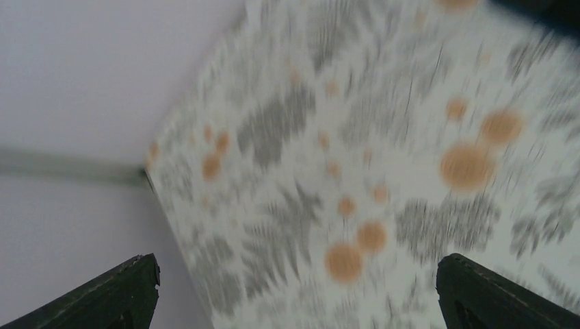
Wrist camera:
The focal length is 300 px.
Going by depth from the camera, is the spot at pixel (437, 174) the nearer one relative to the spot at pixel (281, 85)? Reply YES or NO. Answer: YES
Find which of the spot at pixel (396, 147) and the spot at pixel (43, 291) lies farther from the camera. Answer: the spot at pixel (43, 291)
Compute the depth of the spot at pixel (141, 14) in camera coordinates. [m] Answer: 0.395 metres
